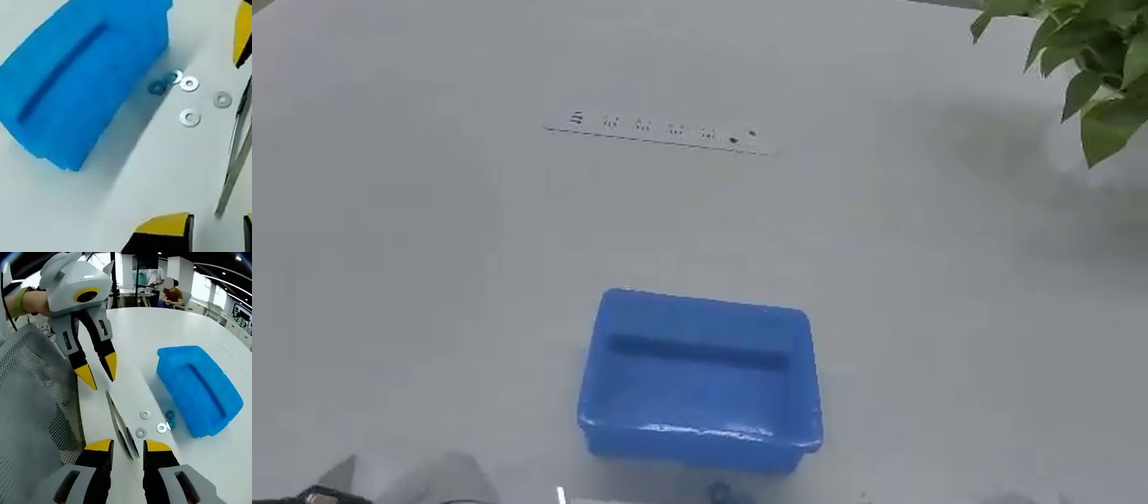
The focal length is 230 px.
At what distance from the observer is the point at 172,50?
0.708 ft

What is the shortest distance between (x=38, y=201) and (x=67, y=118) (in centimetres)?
8.7

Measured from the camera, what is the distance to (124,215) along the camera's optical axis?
154 mm

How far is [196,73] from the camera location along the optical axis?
0.193 m

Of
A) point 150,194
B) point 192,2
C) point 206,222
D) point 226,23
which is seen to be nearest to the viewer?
point 206,222

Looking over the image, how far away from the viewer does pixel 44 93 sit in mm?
232

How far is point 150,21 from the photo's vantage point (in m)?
0.172

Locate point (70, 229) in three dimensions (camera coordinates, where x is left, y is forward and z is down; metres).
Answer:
(0.050, 0.161, 0.078)

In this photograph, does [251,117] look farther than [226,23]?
No

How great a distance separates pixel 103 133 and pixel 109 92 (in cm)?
3.7

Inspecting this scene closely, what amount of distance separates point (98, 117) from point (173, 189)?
0.249 feet

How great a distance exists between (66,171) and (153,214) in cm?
8.0

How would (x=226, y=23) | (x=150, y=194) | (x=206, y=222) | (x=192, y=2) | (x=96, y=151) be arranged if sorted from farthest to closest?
1. (x=192, y=2)
2. (x=226, y=23)
3. (x=96, y=151)
4. (x=150, y=194)
5. (x=206, y=222)

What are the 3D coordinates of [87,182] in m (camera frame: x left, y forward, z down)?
(0.032, 0.175, 0.043)

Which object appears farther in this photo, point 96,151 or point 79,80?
point 79,80

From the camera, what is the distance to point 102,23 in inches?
10.07

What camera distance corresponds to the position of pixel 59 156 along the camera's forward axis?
6.04 inches

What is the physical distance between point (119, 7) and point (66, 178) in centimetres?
17.6

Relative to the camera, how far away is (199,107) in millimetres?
175

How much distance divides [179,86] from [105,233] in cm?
13.3

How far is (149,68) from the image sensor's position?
0.682 feet

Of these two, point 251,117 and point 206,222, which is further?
point 251,117

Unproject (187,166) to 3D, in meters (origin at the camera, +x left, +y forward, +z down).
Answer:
(-0.043, 0.156, 0.029)
